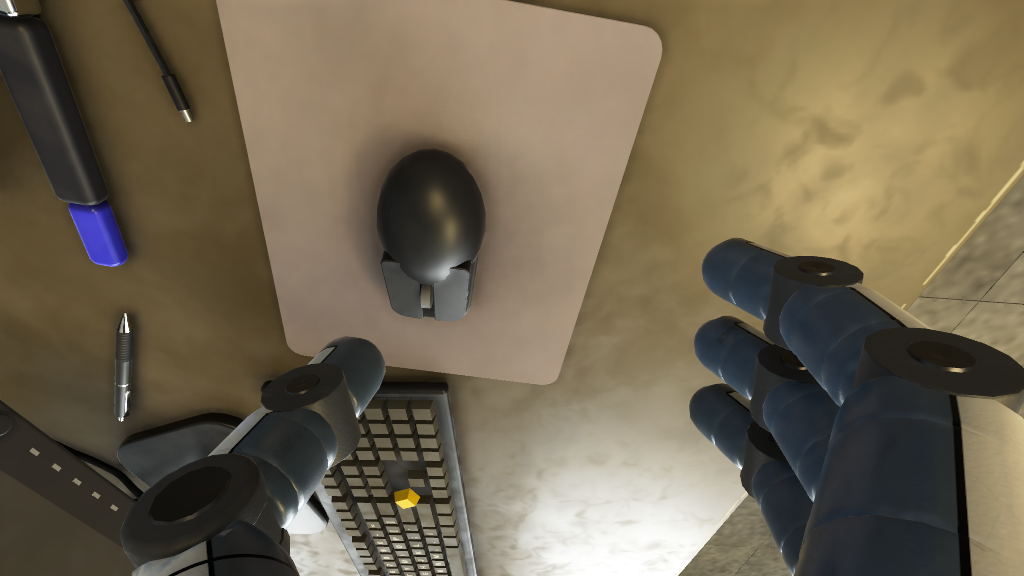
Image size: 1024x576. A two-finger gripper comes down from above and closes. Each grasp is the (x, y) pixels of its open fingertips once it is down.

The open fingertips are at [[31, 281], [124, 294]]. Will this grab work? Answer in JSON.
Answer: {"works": false, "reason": "misses"}

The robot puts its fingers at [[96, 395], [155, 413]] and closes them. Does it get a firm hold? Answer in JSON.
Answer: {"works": false, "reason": "off_balance"}

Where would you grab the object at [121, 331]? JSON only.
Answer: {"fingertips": [[106, 362], [149, 375]]}

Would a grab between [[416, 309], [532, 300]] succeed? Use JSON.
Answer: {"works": false, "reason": "finger_hits_object"}

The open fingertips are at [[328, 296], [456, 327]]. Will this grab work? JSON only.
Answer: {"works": false, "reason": "slips"}

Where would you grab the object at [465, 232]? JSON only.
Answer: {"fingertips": [[365, 229], [501, 248]]}

